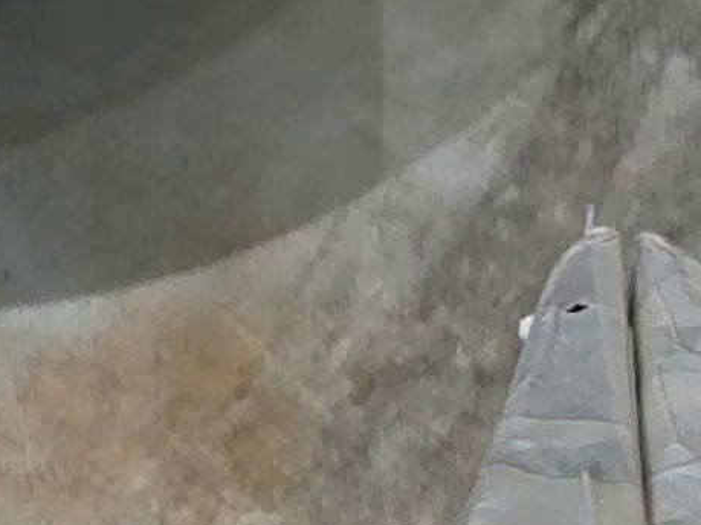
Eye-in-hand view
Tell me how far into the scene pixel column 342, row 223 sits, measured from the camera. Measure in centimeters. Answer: About 68.4 centimeters.
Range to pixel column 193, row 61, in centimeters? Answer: About 73.9 centimeters.
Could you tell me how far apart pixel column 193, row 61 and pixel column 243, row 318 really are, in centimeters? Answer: About 19.4 centimeters.
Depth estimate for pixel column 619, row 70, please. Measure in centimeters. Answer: About 67.8 centimeters.
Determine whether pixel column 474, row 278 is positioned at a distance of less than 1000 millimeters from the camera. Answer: Yep.
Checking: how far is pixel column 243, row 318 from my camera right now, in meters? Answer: About 0.678 meters.
